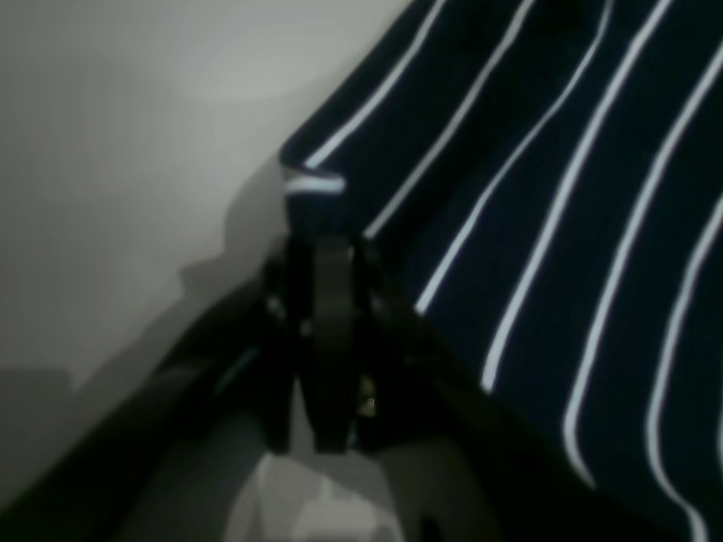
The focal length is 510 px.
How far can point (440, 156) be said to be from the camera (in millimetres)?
158

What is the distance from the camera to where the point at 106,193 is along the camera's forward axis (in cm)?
16.1

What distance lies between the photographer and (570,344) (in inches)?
6.28

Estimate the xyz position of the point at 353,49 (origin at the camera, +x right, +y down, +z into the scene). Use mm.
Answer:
(-3, -75, 177)

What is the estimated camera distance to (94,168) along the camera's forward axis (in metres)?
0.16

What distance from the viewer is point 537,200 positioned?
6.42 inches

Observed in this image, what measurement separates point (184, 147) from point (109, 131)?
0.03m

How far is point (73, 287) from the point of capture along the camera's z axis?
15.6cm

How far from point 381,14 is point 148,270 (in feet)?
0.38

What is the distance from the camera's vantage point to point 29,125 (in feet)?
0.53

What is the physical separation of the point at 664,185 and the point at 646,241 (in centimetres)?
2.0

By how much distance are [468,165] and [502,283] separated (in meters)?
0.04

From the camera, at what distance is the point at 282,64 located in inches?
6.83

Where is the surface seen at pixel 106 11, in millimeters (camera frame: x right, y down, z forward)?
(-87, -88, 171)

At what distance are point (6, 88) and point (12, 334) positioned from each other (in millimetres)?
82

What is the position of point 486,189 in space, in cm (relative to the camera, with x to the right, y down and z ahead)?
(3.7, -2.4, 16.0)

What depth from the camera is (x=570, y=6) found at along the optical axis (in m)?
0.17

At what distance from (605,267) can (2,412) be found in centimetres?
19.3
